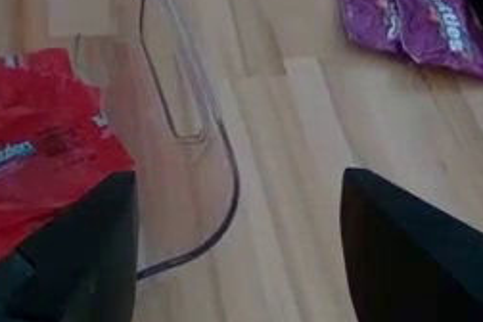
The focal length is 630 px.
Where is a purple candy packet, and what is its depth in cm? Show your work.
Location: (367, 0)
Opposite edges: (342, 13), (396, 8)
Span in pixels = sqrt((396 - 342)^2 + (13 - 8)^2) = 54 px
True span ≈ 3.6 cm
Distance = focal length * true span / span in pixels = 630 * 3.6 / 54 = 42.0 cm
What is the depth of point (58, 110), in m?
0.293
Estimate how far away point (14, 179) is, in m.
0.262
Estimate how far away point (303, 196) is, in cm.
32.4
